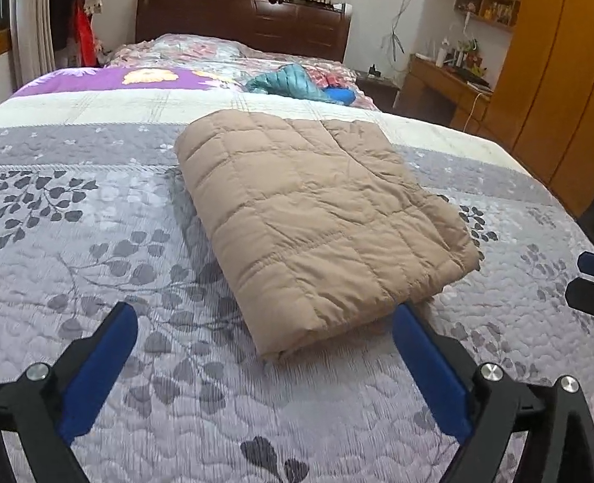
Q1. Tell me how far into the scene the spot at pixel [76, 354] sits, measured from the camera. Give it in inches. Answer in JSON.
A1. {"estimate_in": 2.9}

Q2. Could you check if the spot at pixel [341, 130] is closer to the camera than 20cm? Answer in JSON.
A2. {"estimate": false}

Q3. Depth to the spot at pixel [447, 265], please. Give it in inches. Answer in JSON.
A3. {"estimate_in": 10.8}

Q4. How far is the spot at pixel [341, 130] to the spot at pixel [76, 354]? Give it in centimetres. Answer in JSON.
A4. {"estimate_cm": 38.4}

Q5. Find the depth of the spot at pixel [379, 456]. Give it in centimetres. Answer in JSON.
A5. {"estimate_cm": 20.7}

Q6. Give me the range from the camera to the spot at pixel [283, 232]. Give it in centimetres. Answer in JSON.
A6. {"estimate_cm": 25.6}

